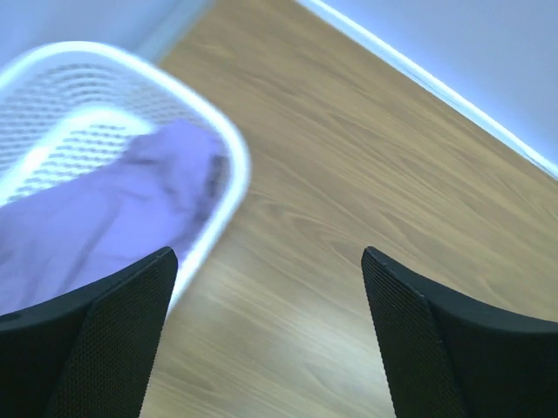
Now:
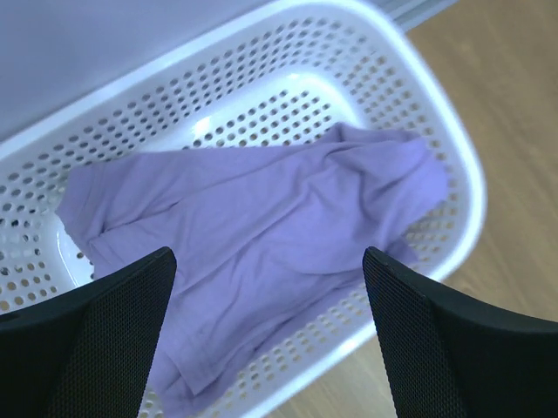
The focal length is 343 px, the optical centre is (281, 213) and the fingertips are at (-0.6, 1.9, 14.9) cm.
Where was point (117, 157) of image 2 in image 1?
out of view
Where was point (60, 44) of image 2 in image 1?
out of view
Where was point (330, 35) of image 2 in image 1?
[88, 74]
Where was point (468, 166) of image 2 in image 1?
[216, 124]
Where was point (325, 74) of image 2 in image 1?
[109, 105]
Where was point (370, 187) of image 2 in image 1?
[164, 170]
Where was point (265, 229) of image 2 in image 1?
[95, 238]
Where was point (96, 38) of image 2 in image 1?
out of view
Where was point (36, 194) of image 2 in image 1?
out of view
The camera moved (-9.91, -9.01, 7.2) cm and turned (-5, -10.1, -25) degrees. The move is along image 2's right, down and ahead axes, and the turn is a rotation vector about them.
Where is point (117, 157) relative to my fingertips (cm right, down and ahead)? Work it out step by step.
Match in image 1: out of view, so can't triangulate
Depth by eye: about 28.4 cm
Right of the camera = (x - centre x) * depth / focal length = (117 - 281) * 28.4 / 343 = -13.6 cm
Down from the camera = (y - centre y) * depth / focal length = (157 - 213) * 28.4 / 343 = -4.6 cm
Offset = (right, down, depth) - fingertips = (-13.6, -4.6, 28.4) - (-0.6, 1.9, 14.9) = (-13.0, -6.5, 13.5) cm
Between the fingers? no
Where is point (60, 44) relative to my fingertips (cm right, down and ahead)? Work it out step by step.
Match in image 1: out of view, so can't triangulate
Depth by eye: about 18.3 cm
Right of the camera: about -12.0 cm
Down from the camera: about -9.1 cm
Offset = (right, down, depth) - fingertips = (-12.0, -9.1, 18.3) - (-0.6, 1.9, 14.9) = (-11.4, -11.0, 3.4) cm
Between the fingers? no
